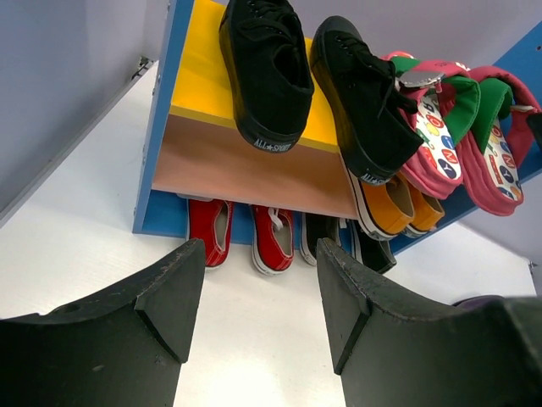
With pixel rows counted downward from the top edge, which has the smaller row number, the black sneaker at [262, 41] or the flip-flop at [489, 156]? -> the black sneaker
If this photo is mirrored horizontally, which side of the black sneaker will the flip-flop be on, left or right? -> left
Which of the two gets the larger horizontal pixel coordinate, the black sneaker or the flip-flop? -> the flip-flop
